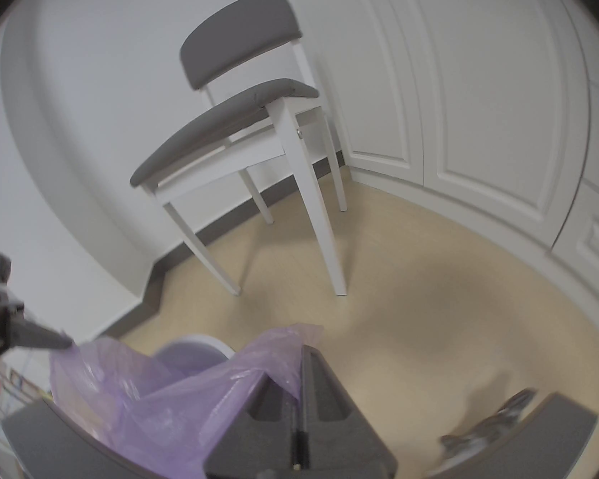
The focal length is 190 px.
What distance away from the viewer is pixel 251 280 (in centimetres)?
59.8

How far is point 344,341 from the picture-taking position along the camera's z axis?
35.6 centimetres

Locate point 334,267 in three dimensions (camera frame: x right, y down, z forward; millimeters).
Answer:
(73, 58, 376)

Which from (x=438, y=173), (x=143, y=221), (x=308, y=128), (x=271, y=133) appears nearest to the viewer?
(x=271, y=133)

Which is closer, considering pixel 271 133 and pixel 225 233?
pixel 271 133

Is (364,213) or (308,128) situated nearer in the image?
(364,213)

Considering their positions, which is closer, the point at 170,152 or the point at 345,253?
the point at 170,152

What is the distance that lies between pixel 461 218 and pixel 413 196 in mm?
182

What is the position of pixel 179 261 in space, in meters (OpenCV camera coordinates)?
(-0.624, 0.106, 0.854)

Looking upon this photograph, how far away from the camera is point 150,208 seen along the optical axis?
699 mm

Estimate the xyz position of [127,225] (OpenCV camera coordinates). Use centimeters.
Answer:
(-79.8, -8.1, 66.4)

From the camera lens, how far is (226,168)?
0.884 ft

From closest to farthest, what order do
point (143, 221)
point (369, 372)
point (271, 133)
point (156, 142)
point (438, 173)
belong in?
point (271, 133)
point (369, 372)
point (438, 173)
point (156, 142)
point (143, 221)

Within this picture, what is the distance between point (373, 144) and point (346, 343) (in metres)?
0.638

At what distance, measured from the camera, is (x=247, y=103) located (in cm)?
18.5

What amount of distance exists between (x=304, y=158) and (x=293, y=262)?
398 mm

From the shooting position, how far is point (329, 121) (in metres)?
0.876

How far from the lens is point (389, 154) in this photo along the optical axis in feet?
1.867

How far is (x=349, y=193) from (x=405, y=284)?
505 millimetres

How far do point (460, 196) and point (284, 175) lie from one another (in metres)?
0.772

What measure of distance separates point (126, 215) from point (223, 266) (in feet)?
1.743

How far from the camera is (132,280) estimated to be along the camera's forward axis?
0.583 m

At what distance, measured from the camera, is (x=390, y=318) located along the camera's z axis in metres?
0.357
